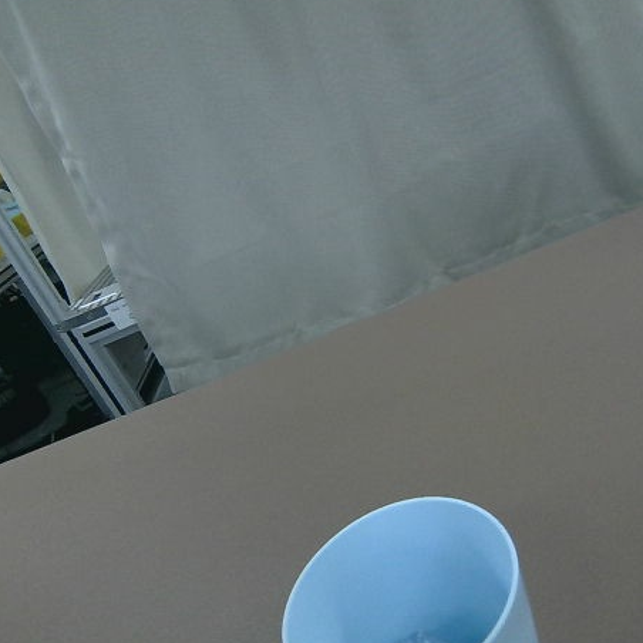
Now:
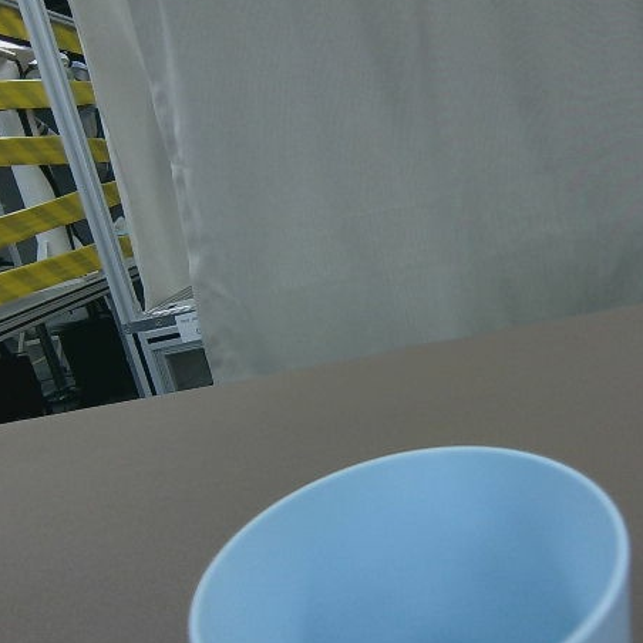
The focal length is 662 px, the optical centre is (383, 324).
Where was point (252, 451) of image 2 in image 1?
[237, 460]
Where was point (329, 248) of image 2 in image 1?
[240, 213]
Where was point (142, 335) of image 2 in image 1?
[77, 331]
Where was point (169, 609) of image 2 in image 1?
[219, 615]
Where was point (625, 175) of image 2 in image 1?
[502, 93]
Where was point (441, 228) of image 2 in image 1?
[343, 174]
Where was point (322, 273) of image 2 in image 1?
[238, 238]
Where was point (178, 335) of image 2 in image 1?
[112, 323]
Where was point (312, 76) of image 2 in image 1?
[184, 45]
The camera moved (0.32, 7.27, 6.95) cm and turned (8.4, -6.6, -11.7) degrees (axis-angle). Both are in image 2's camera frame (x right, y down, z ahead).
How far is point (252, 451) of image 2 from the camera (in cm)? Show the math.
Same point in image 1: (237, 460)
Lens distortion: small
Without the rotation = (237, 460) rotated by (-8.4, 6.6, 11.7) degrees = (276, 534)
Parallax in y = 534 − 451 = 83 px
Pixels from centre = 534 − 324 = 210 px
Depth = (focal length × move down − pixels from centre × move ahead) ÷ parallax = (662 × 7.27 − 210 × 6.95) ÷ 83 = (4812.74 − 1459.5) ÷ 83 = 3353.24 ÷ 83 = 40.4 cm
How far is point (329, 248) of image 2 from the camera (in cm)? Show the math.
Same point in image 1: (240, 213)
Lens distortion: small
Without the rotation = (240, 213) rotated by (-8.4, 6.6, 11.7) degrees = (334, 293)
Parallax in y = 293 − 248 = 45 px
Pixels from centre = 293 − 324 = -31 px
Depth = (focal length × move down − pixels from centre × move ahead) ÷ parallax = (662 × 7.27 − (-31) × 6.95) ÷ 45 = (4812.74 − (-215.45)) ÷ 45 = 5028.19 ÷ 45 = 111.7 cm
